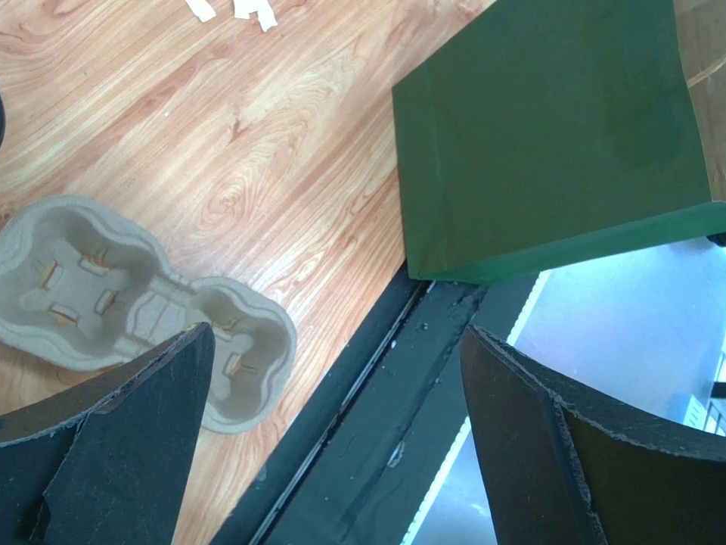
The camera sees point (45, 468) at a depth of 6.2 cm.
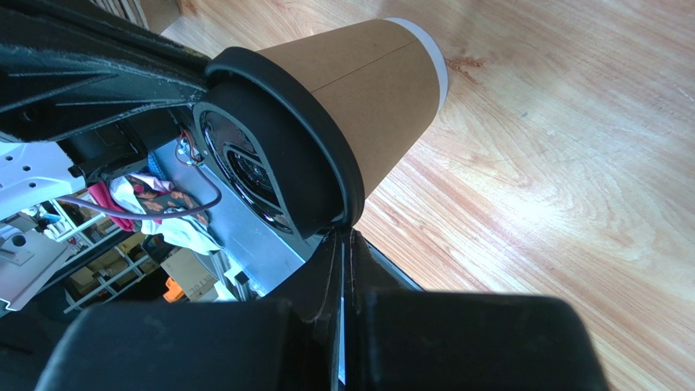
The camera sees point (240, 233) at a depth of 65.3 cm.
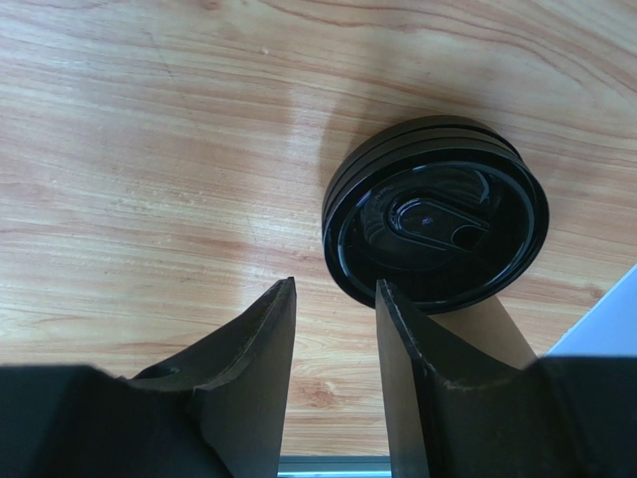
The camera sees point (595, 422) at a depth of 3.0 cm.
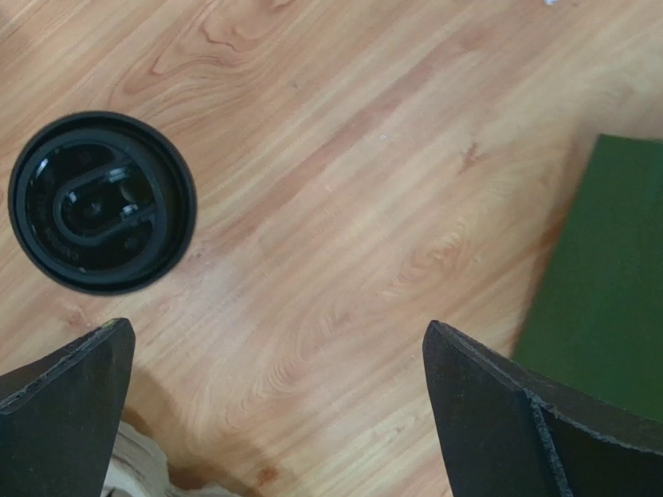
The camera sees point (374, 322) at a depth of 36.1 cm.
